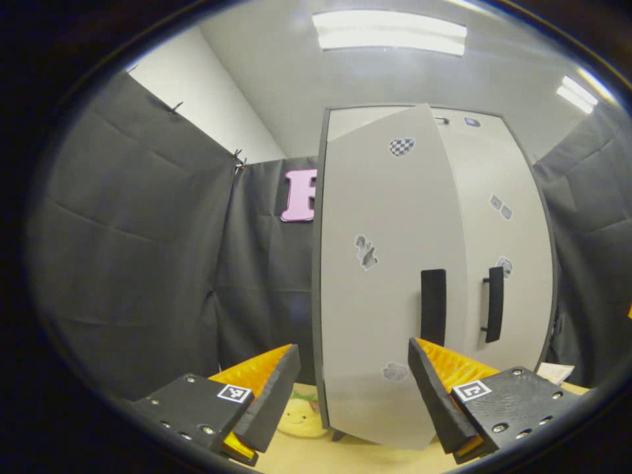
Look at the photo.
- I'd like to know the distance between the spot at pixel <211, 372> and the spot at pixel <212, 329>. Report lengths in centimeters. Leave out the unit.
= 29.4
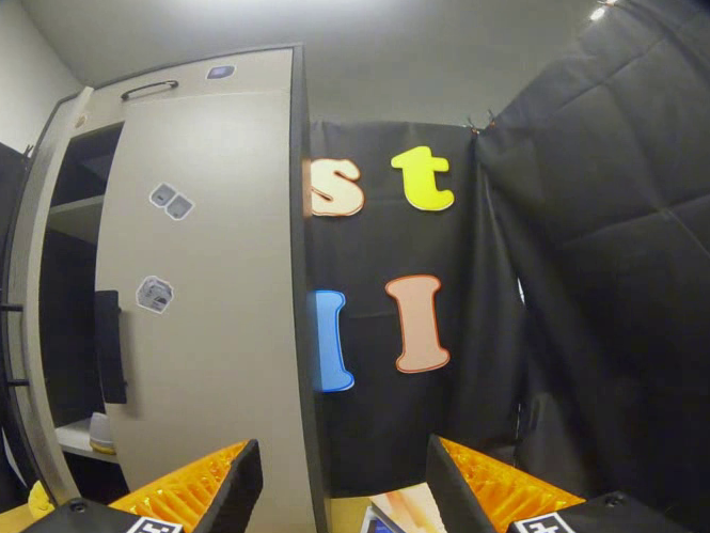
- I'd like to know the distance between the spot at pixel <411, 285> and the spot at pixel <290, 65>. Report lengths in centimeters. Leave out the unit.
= 77.2
